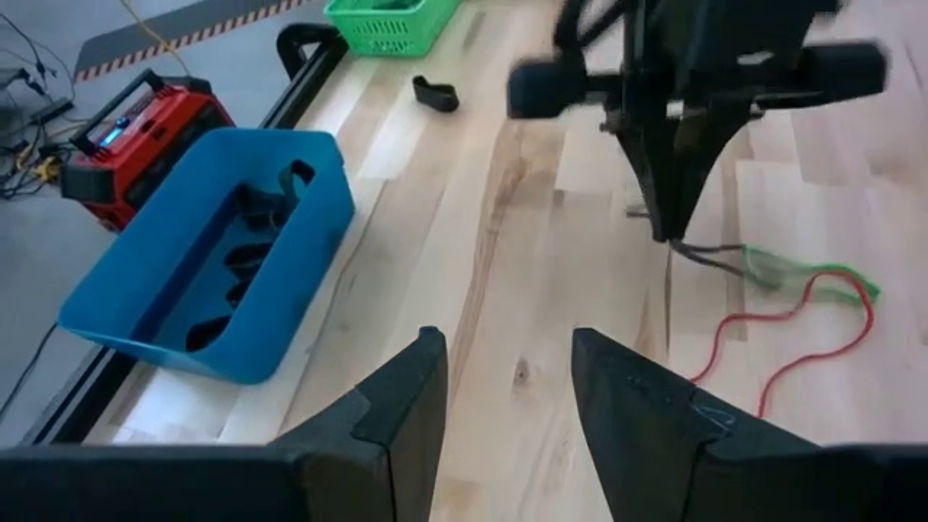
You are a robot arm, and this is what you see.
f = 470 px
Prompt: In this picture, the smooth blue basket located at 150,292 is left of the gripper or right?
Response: Horizontally, the smooth blue basket located at 150,292 is offset from the gripper to the left.

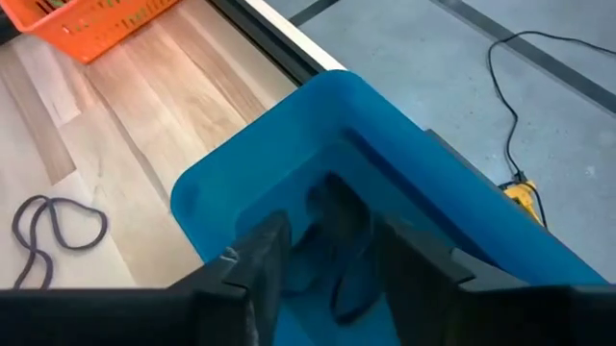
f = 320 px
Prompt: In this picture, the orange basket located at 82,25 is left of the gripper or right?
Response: Horizontally, the orange basket located at 82,25 is offset from the gripper to the left.

